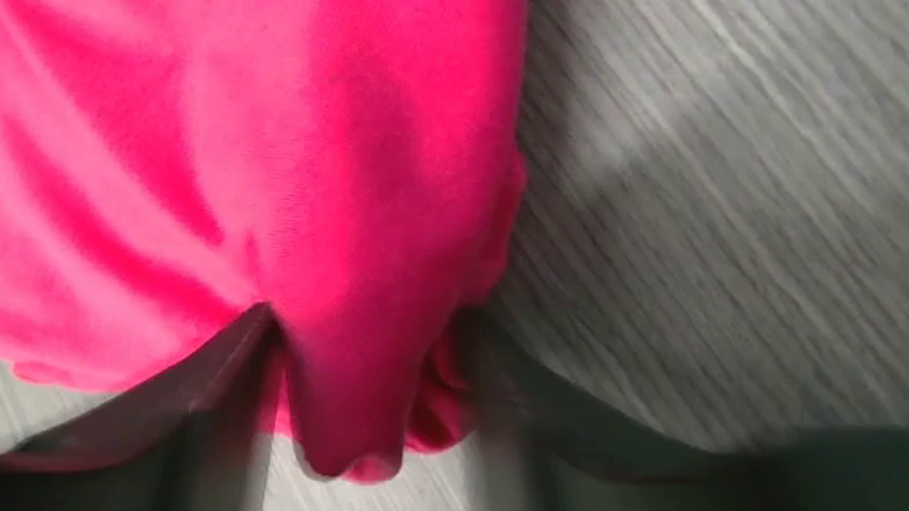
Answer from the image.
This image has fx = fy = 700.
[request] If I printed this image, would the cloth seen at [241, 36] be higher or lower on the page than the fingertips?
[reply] Higher
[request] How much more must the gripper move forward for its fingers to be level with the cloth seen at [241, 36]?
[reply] 4.0 cm
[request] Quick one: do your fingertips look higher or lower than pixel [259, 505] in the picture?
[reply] Higher
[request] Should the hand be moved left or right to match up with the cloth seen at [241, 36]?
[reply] Left
